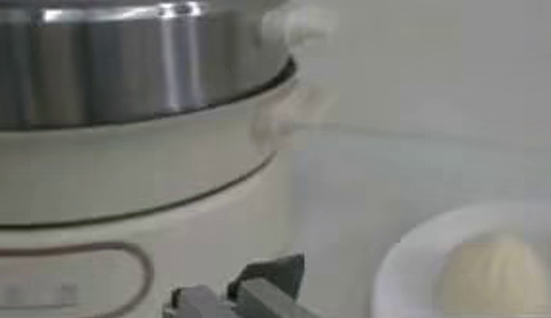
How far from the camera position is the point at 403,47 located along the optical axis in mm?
716

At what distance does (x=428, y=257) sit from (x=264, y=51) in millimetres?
207

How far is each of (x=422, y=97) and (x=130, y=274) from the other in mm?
449

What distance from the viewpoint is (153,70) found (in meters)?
0.339

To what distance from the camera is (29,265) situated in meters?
0.367

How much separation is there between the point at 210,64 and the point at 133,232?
100 mm

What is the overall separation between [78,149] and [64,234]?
0.161 feet

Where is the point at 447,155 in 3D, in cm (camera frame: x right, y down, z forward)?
(20.3, -0.4, 72.8)

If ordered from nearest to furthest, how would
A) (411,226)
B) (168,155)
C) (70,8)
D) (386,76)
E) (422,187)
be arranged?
(70,8) < (168,155) < (411,226) < (422,187) < (386,76)

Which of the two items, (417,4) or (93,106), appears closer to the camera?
(93,106)

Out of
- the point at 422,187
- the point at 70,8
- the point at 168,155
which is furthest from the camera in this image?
the point at 422,187

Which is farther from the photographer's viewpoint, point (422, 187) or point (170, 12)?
point (422, 187)

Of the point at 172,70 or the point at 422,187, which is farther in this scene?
the point at 422,187

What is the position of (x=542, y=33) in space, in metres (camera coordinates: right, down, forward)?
(0.292, -0.137, 0.653)

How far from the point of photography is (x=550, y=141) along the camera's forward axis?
27.07 inches

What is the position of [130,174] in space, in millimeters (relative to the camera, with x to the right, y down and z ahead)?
(-74, 7, 359)

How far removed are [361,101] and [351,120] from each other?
27mm

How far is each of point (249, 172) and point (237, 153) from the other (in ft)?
0.073

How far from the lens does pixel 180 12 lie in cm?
33.7

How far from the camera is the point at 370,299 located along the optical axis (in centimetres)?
44.0

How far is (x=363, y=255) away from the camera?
484 millimetres

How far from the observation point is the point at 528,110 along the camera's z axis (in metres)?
0.685

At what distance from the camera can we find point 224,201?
0.393m
